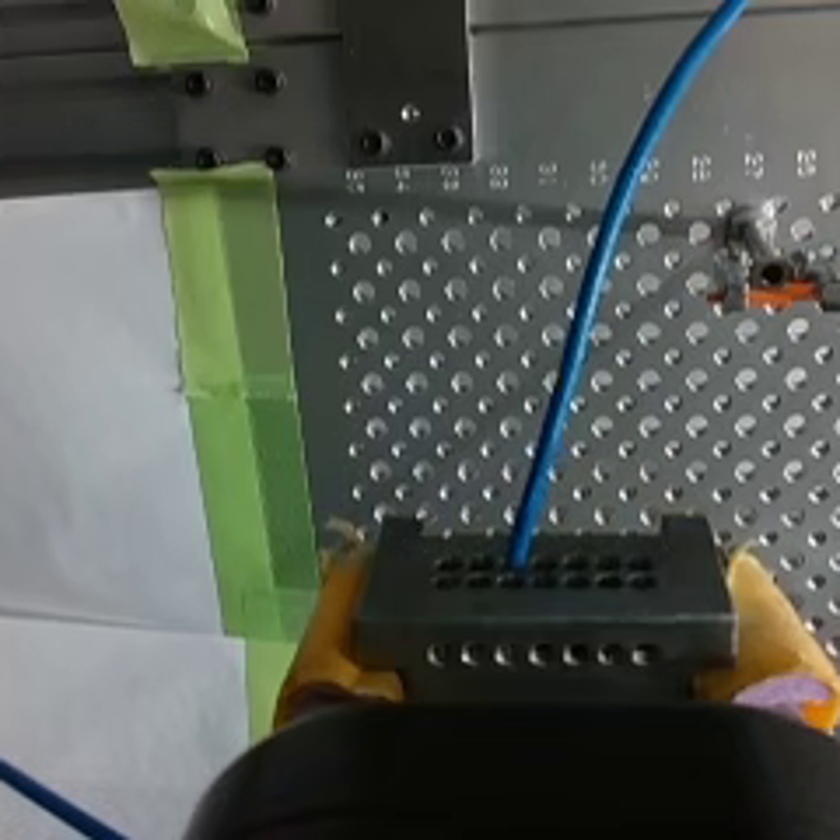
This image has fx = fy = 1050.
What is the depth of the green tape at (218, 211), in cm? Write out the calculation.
Real size ≈ 21.5 cm
Edges: (213, 172), (278, 640)
Size in the image = sqrt((278 - 213)^2 + (640 - 172)^2) = 472 px
Depth = focal length * real size / size in the image = 1050 * 21.5 / 472 = 47.8 cm
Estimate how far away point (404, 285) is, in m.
0.443
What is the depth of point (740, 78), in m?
0.402
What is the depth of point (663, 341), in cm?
43.5
